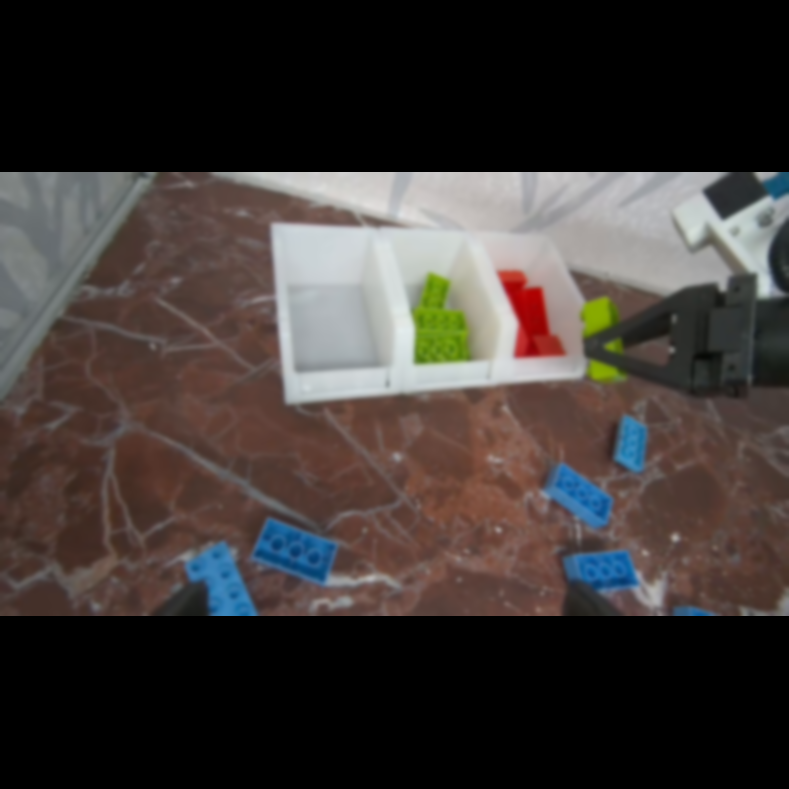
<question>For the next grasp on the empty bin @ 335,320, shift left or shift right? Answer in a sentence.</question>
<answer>With the gripper as reference, the empty bin @ 335,320 sits to the left.</answer>
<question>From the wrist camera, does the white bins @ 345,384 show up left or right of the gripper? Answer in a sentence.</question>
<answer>To line up with the white bins @ 345,384, the gripper must shift left.</answer>
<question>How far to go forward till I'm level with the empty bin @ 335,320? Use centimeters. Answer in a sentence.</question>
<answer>The approach-axis offset between the TCP and the empty bin @ 335,320 is 37.6 centimetres.</answer>
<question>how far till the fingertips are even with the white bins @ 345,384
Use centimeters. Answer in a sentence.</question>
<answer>The white bins @ 345,384 lies ahead of the gripper tips, along the gripper axis, by 27.1 centimetres.</answer>
